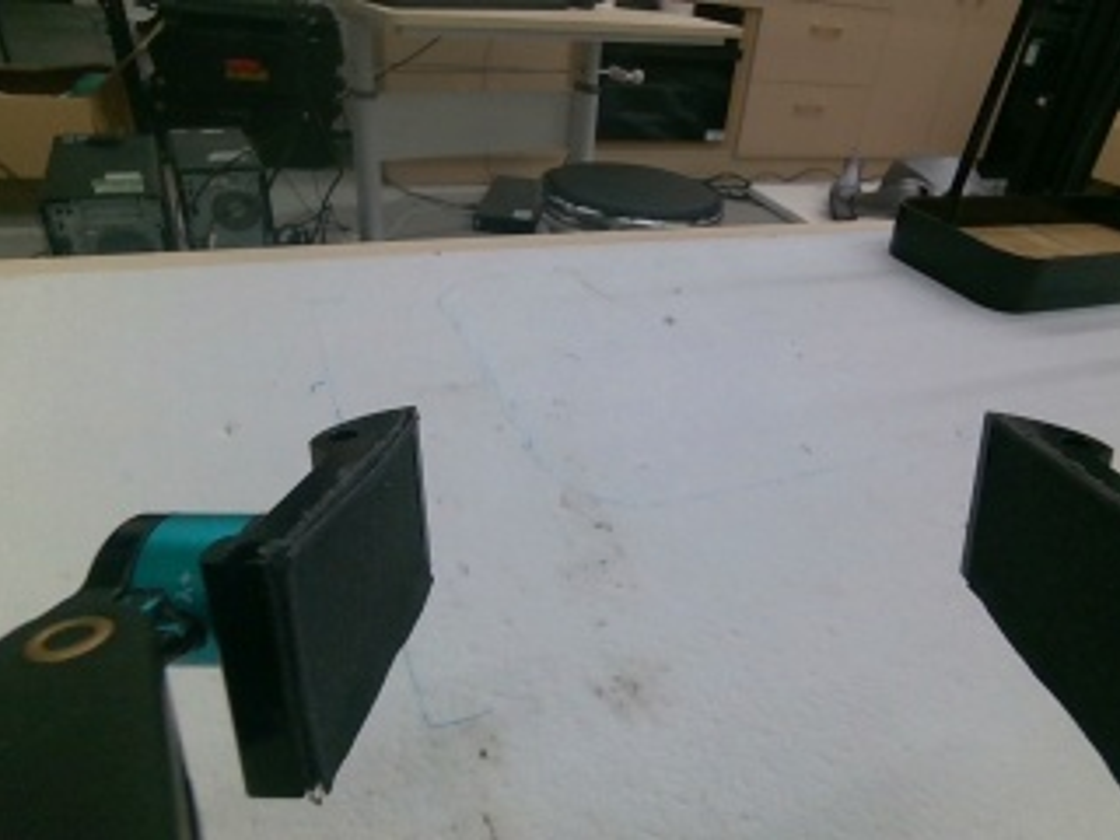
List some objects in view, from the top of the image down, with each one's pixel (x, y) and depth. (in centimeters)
1. wooden drawer cabinet: [782, 120]; 250.5 cm
2. white desk: [386, 127]; 170.9 cm
3. black round stool: [596, 194]; 122.6 cm

